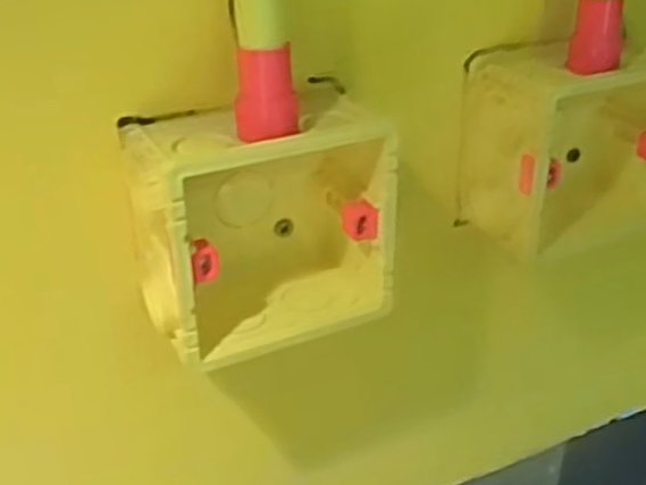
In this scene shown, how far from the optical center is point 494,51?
0.369m

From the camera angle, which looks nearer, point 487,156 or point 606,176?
point 487,156

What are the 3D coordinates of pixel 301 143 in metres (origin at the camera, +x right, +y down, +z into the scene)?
(-0.007, -0.034, 0.303)

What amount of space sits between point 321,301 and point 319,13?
0.113 metres

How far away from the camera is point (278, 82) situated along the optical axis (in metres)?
0.295

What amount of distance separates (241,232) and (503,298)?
0.154m

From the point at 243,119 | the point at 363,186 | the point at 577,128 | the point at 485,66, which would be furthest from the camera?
the point at 577,128

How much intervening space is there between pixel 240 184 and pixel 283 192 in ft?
0.067

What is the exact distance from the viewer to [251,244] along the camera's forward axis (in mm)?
357

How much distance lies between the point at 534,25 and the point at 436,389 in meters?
0.190

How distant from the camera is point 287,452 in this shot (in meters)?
0.425

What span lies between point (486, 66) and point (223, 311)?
0.501ft

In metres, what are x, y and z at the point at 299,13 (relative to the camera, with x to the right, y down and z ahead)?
(-0.009, -0.086, 0.324)

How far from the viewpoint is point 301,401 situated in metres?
0.423

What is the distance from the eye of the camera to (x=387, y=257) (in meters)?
0.335

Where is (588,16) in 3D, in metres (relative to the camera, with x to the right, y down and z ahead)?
(0.110, -0.094, 0.353)

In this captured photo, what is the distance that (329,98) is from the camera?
1.111ft

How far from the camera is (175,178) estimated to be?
0.277 m

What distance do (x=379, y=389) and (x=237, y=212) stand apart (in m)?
0.139

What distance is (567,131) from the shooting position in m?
0.419

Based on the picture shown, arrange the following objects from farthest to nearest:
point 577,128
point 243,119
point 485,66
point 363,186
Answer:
point 577,128 → point 485,66 → point 363,186 → point 243,119

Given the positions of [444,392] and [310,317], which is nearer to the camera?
[310,317]

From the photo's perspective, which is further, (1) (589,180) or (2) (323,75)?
(1) (589,180)
